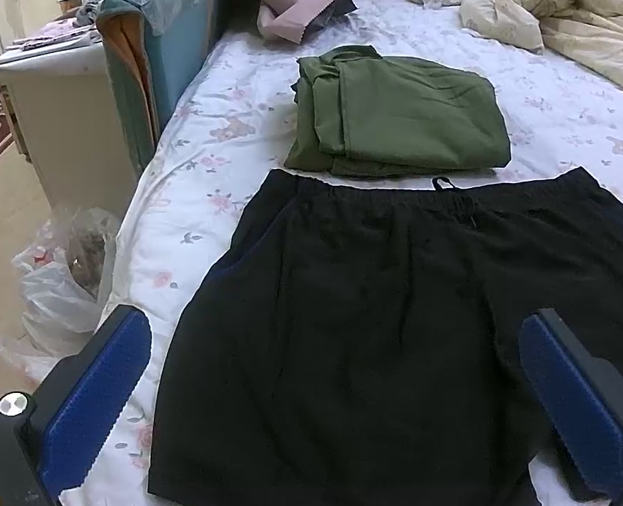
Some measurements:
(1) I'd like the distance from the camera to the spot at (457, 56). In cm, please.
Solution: 83 cm
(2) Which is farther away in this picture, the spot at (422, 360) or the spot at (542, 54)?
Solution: the spot at (542, 54)
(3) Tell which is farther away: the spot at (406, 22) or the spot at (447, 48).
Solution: the spot at (406, 22)
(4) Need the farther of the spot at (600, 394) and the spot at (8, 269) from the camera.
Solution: the spot at (8, 269)
